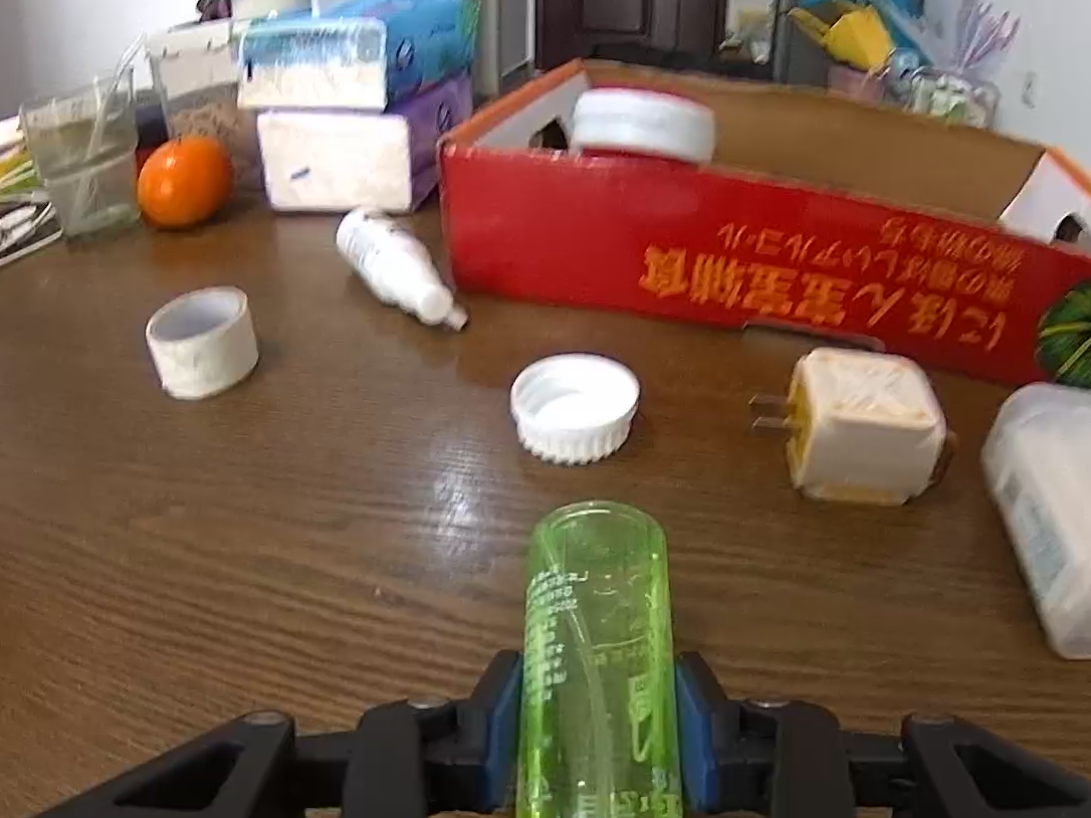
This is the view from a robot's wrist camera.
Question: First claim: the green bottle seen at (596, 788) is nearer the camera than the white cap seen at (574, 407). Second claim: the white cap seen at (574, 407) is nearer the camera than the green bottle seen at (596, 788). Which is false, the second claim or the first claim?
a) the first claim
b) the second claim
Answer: b

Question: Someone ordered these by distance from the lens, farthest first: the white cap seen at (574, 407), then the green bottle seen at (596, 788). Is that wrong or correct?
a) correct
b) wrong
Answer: a

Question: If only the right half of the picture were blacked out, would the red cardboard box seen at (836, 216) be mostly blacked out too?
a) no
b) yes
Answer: b

